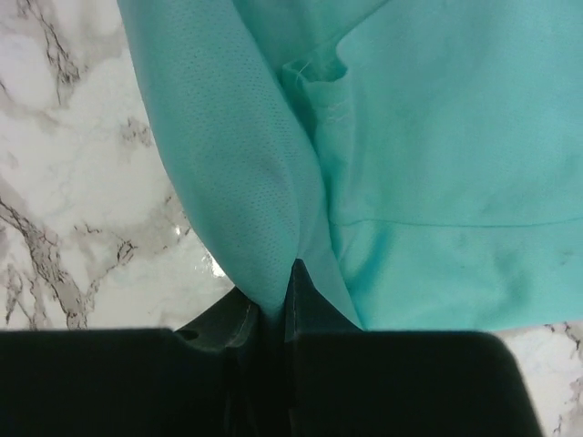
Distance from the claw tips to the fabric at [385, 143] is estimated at 0.075 m.
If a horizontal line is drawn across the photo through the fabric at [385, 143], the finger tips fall below it.
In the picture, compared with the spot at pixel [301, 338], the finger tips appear higher.
